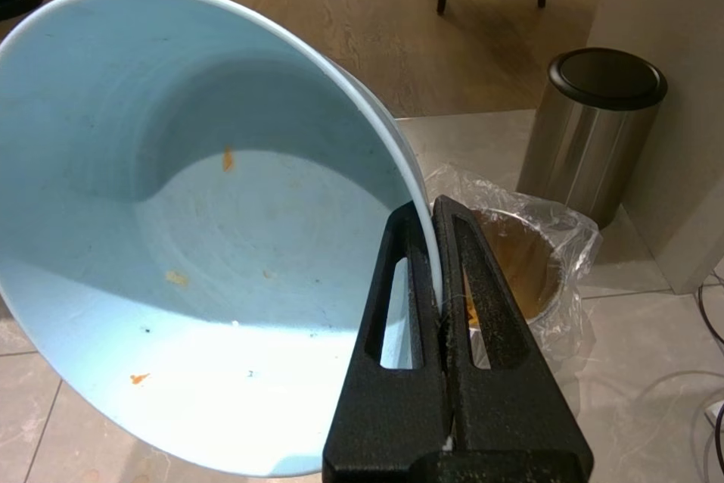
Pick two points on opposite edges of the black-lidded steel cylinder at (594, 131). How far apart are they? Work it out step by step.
True span ≈ 19.6 cm
Edge pixels: (539, 108), (640, 151)
Apparent span = √((640 − 539)² + (151 − 108)²) = 110 px
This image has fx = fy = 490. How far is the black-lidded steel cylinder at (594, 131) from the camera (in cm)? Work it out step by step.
Distance from the camera = focal length × true span / apparent span = 490 × 19.6 / 110 = 87.3 cm
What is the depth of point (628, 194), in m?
1.038
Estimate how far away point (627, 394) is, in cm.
78.8
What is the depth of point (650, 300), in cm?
90.7
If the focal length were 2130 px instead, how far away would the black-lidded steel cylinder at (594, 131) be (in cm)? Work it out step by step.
Distance from the camera = focal length × true span / apparent span = 2130 × 19.6 / 110 = 379.5 cm
